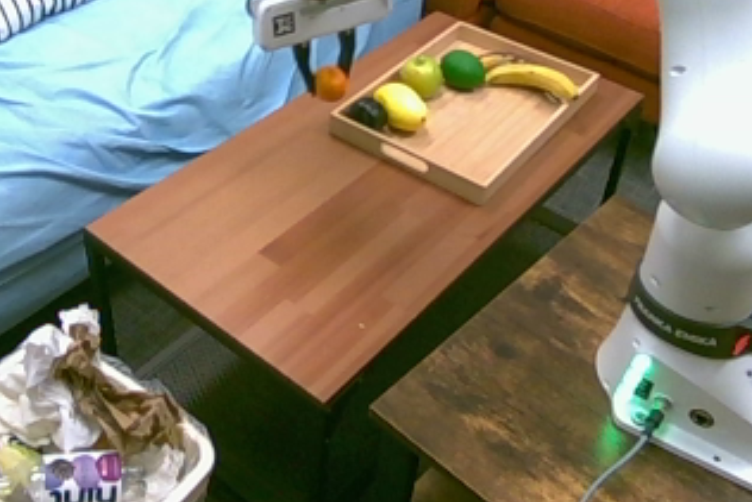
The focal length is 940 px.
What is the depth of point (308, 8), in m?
1.261
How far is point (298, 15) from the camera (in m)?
1.262
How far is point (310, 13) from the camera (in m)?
1.266
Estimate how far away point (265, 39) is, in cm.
125.8
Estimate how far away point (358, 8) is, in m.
1.288
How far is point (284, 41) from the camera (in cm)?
127.1
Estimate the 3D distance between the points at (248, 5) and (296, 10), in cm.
6.5
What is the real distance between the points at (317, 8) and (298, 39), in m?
0.049
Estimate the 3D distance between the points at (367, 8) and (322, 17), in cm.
6.8
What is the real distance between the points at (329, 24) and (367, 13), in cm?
5.8
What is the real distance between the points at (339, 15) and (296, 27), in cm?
6.3
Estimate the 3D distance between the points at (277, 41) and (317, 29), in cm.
5.9
